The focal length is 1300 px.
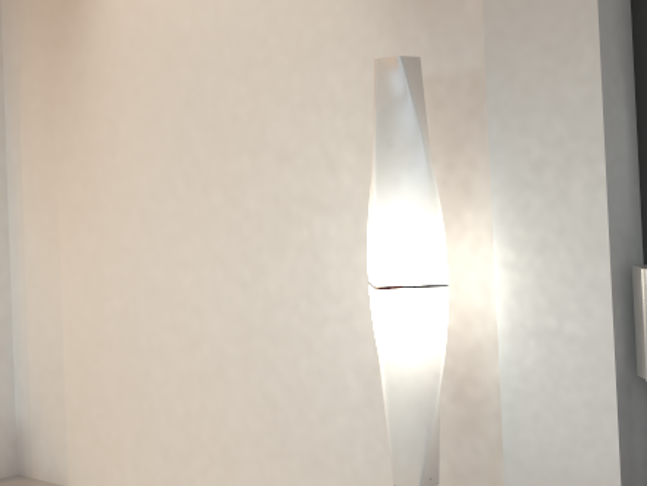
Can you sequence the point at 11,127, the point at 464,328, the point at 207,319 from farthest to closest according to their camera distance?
the point at 11,127, the point at 207,319, the point at 464,328

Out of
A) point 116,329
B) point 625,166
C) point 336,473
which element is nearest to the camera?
point 625,166

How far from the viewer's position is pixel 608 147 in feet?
12.9

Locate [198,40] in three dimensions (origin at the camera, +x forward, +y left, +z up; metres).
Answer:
(5.30, 0.51, 0.83)

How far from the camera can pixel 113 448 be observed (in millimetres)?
5832

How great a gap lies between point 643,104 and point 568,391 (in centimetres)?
90

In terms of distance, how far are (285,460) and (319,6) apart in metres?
1.76

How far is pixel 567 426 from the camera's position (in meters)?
4.09

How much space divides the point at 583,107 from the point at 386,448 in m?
1.53

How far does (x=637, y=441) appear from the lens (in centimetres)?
407

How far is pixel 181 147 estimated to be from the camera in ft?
17.8

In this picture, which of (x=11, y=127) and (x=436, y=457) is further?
(x=11, y=127)

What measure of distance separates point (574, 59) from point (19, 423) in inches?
138

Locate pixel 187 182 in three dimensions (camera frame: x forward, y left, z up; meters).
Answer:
(5.41, 0.57, 0.25)

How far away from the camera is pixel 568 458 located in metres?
4.10

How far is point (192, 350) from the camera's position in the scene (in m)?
5.45

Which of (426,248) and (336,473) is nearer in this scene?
(426,248)

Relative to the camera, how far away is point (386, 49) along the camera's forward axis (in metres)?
4.67

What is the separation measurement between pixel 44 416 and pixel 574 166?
3.16m

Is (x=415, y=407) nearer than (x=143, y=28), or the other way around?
(x=415, y=407)

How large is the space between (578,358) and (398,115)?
92cm

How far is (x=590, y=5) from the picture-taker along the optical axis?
3.92 meters

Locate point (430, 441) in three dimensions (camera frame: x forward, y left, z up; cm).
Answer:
(420, -33, -62)
